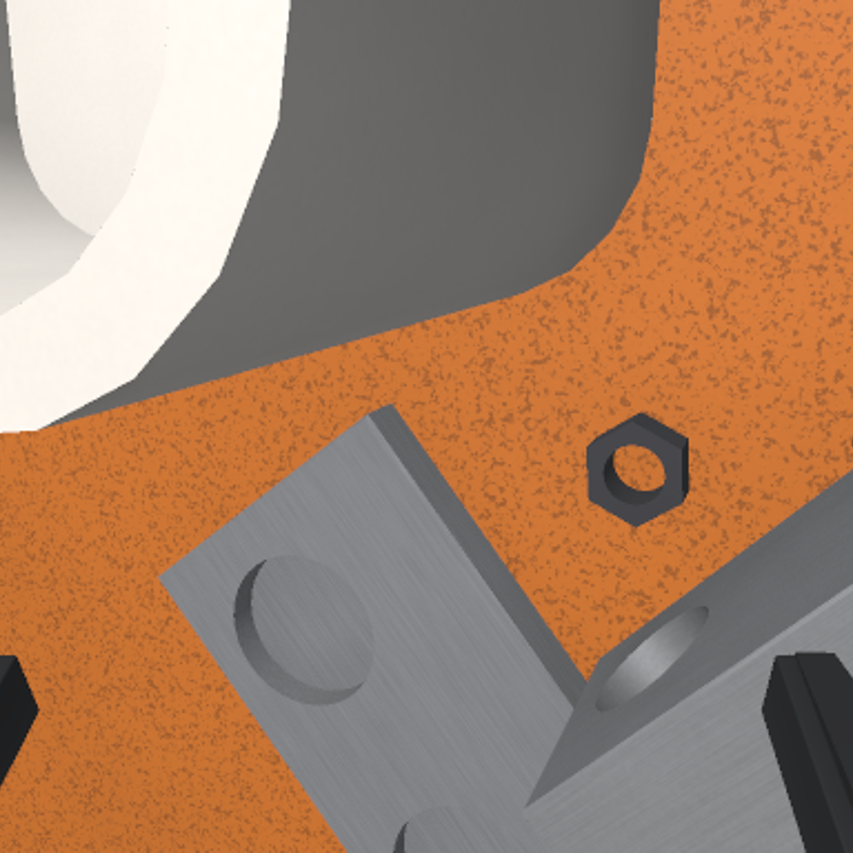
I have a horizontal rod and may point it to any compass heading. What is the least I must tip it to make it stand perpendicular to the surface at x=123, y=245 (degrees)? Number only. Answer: 90
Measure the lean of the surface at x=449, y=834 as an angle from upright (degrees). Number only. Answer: 90
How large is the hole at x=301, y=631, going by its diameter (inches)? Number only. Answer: 1.3
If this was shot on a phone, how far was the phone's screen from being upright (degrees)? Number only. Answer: 63
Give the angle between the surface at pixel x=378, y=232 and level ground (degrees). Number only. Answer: 90
